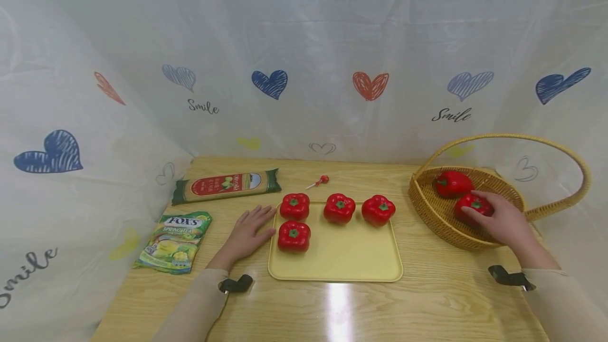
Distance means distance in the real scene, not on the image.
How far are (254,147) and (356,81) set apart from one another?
0.378 m

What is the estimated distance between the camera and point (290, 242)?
465 millimetres

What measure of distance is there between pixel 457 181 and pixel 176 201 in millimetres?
774

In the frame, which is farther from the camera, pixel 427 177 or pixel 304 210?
pixel 427 177

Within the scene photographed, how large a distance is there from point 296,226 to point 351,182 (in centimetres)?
27.0

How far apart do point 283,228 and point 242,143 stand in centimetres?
33.9

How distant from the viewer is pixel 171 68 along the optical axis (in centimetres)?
47.1

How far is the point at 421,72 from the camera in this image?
429 millimetres

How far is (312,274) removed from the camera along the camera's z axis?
0.495 m

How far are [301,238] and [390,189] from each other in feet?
1.138

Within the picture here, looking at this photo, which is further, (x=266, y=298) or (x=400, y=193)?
(x=400, y=193)

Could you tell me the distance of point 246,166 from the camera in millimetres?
720

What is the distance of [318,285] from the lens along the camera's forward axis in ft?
1.581

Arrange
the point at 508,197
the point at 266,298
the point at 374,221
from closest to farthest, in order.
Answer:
the point at 266,298
the point at 374,221
the point at 508,197

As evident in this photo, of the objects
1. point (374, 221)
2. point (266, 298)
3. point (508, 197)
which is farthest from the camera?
point (508, 197)

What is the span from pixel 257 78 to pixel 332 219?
0.394 m

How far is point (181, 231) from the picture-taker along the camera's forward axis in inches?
21.05

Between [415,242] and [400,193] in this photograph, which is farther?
[400,193]

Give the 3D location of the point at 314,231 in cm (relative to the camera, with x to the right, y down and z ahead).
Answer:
(2.2, 17.3, 57.1)

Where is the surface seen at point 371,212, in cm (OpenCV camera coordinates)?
(15.4, 10.8, 52.3)

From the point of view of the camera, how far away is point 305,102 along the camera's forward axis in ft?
1.659

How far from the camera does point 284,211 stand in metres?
0.518

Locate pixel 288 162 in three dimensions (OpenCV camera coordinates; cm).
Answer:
(-6.0, -3.0, 73.2)
